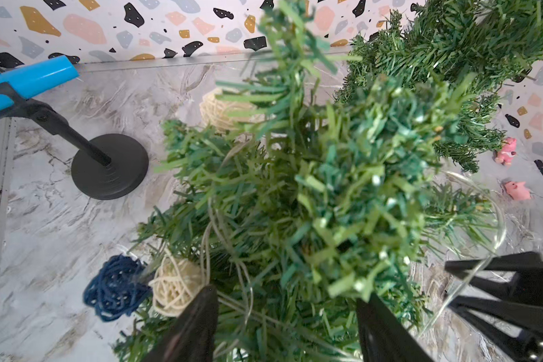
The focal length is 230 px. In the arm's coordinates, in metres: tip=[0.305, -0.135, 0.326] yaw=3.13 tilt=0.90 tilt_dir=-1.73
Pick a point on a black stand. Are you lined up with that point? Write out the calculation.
Black stand: pixel (111, 159)
Going straight down, the gripper lands at: (256, 281)
Error right in the picture ~ -0.258 m
Error up in the picture ~ 0.183 m
Picture right, in the arm's axes = (cos(yaw), sin(yaw)) = (cos(3.13), sin(3.13)) = (-1.000, 0.012)
Picture up, in the arm's axes = (-sin(yaw), cos(yaw)) = (-0.012, -1.000)
Move = error right * picture right + error up * picture up = -0.258 * (-1.000, 0.012) + 0.183 * (-0.012, -1.000) = (0.256, -0.186) m
New position = tip + move = (0.305, -0.135) + (0.256, -0.186) = (0.561, -0.321) m
Distance to move = sqrt(0.256**2 + (-0.186)**2) = 0.316 m
Lined up (within 0.02 m)? 0.316 >= 0.02, so no
